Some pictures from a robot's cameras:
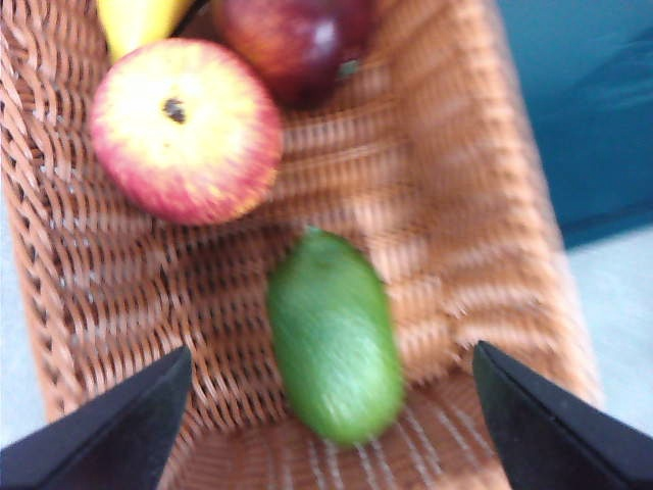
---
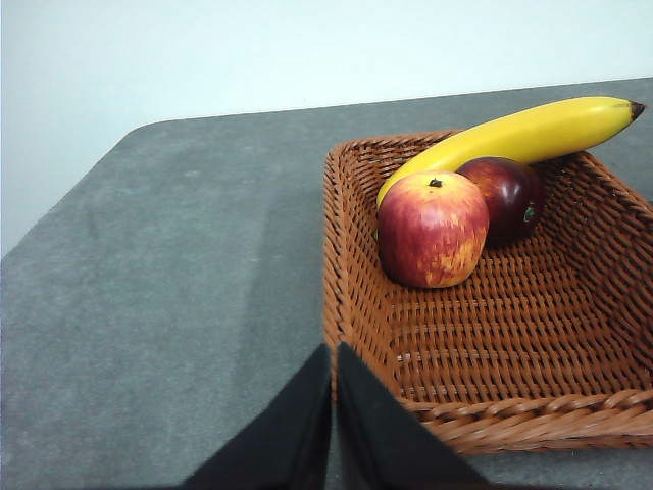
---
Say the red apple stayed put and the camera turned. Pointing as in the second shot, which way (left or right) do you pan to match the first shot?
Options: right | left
right
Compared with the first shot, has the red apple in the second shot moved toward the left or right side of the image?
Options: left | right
right
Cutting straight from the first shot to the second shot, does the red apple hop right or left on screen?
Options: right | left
right
